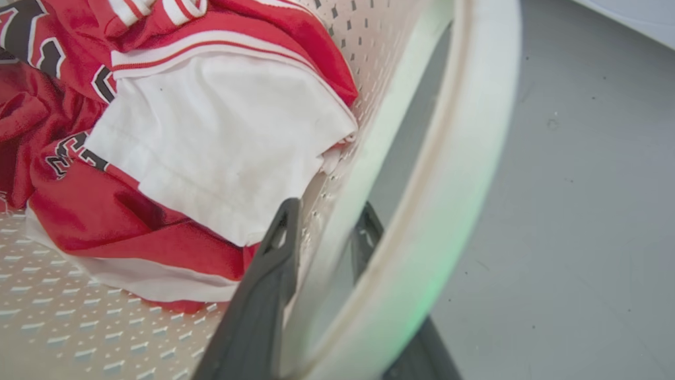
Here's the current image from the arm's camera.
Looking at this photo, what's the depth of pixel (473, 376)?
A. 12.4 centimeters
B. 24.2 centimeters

B

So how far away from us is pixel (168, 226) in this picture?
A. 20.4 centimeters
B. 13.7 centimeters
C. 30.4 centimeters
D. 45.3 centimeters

A

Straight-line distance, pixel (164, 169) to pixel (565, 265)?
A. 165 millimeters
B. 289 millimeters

B

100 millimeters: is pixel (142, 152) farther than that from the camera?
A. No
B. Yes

B

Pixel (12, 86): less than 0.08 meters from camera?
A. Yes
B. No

B

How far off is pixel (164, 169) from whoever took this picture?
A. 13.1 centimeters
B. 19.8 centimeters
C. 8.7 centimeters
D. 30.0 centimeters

B

